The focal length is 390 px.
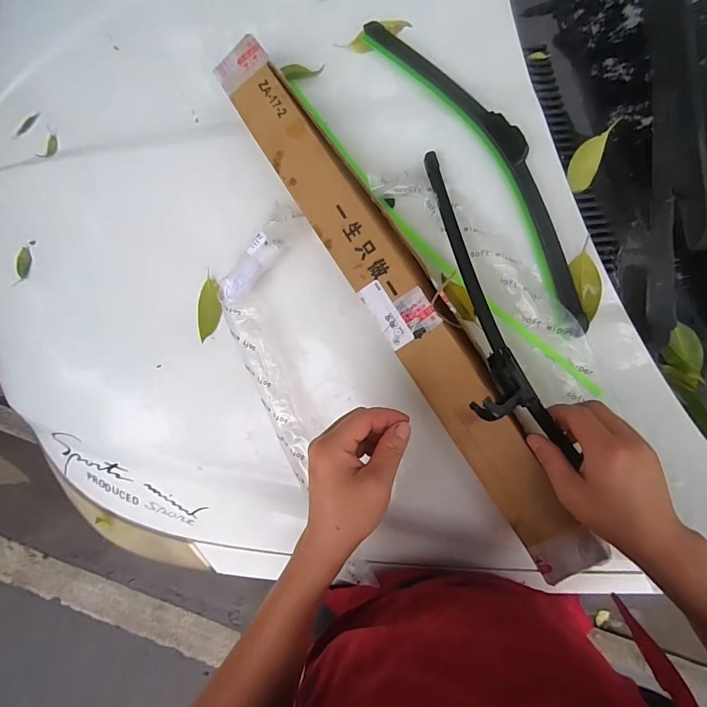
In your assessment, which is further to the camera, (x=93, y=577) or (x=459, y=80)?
(x=93, y=577)

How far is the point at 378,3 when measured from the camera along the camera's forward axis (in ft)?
1.638

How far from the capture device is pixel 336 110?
499mm

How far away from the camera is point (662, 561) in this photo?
0.295 metres

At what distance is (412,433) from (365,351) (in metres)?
0.115

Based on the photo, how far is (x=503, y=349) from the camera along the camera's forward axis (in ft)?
1.273

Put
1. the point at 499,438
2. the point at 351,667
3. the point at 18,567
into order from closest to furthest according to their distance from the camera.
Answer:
the point at 351,667 < the point at 499,438 < the point at 18,567

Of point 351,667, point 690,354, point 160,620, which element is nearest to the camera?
point 351,667

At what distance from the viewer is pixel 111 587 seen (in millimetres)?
1511

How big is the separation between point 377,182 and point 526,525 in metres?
0.402

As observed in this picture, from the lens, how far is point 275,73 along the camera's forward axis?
1.499 ft

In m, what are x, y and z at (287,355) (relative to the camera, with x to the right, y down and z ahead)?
(-0.080, 0.003, 0.474)

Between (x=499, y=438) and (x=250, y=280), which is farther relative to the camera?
(x=250, y=280)

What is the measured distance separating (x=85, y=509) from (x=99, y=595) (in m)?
1.193

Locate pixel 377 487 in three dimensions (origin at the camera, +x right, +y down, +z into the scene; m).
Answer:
(0.018, 0.101, 0.294)

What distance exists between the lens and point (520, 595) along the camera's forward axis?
1.281ft

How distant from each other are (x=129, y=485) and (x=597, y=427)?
0.651 m

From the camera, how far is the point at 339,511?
0.948 feet

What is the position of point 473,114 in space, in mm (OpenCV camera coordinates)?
(137, -273, 446)

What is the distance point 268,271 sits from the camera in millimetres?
473

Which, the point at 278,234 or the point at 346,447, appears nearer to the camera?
the point at 346,447

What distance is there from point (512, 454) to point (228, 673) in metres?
0.304

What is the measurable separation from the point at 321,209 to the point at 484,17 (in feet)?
1.015
